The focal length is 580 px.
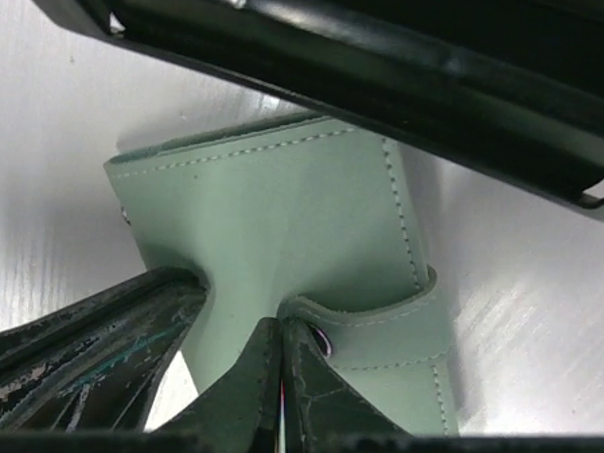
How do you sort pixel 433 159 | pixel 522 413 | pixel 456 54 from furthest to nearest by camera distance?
pixel 522 413, pixel 433 159, pixel 456 54

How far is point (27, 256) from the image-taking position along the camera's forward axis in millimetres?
193

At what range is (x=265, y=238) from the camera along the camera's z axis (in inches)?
5.85

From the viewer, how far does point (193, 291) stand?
153 millimetres

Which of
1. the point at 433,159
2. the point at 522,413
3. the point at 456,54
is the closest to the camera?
the point at 456,54

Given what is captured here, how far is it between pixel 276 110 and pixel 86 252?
0.083 meters

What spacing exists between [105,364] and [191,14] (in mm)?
86

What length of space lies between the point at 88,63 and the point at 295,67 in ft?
0.251

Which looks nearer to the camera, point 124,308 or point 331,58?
point 331,58

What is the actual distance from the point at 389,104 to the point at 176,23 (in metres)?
0.039

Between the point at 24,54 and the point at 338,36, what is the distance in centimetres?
11.1

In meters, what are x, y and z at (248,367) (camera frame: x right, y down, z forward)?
(-0.010, 0.026, 0.104)

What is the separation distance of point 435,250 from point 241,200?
0.050 metres

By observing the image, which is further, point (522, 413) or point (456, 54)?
point (522, 413)

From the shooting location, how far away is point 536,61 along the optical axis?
0.276ft

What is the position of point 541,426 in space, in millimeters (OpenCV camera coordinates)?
(65, 55, 156)

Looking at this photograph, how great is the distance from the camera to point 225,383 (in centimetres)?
9.7

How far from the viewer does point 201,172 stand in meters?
0.146

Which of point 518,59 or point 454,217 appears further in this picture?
point 454,217

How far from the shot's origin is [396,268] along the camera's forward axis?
14.4 centimetres

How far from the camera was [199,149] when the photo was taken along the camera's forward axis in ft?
0.475

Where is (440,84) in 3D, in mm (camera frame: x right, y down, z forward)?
(20, -21, 86)

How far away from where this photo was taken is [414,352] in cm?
15.0
